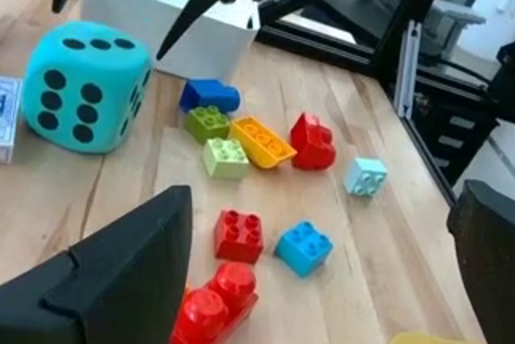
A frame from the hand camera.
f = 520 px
Input: Which way is the green brick at (224, 156), left or right of the gripper jaws?
Output: Left, I think.
Input: Which way is the teal die at (88, 68), left or right of the gripper jaws?
Output: Left, I think.
Input: Does the small blue brick at (306, 245) lie closer than 63 cm to the tips of the claw? (Y/N)
Output: Y.
Input: What is the depth value of the teal die at (88, 68), in centimetres? Round it.
Output: 38 cm from the camera.
